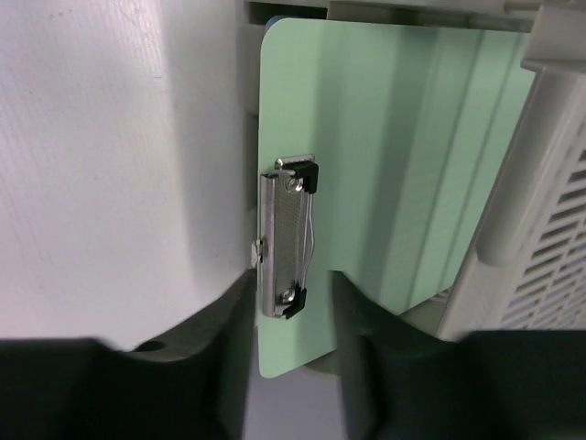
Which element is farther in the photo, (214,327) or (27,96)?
(27,96)

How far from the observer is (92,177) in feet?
0.83

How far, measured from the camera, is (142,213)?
0.28 metres

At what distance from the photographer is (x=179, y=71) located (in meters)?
0.25

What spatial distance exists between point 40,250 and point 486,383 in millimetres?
307

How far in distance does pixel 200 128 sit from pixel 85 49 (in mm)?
86

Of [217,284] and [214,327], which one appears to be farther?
[217,284]

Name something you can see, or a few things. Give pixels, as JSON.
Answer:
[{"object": "metal clip", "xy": [286, 241]}, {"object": "green clipboard", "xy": [403, 156]}]

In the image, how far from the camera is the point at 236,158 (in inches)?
11.83

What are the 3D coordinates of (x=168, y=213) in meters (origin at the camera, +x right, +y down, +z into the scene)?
(-0.106, -0.008, 0.295)

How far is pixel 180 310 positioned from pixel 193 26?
0.25 meters

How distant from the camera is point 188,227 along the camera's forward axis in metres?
0.31

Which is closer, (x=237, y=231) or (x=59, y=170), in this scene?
(x=59, y=170)

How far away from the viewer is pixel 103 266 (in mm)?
289

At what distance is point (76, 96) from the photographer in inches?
8.93

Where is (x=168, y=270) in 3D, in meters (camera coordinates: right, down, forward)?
(-0.115, 0.043, 0.321)

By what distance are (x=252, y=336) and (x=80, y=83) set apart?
202 millimetres

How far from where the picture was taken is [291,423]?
15.63 inches
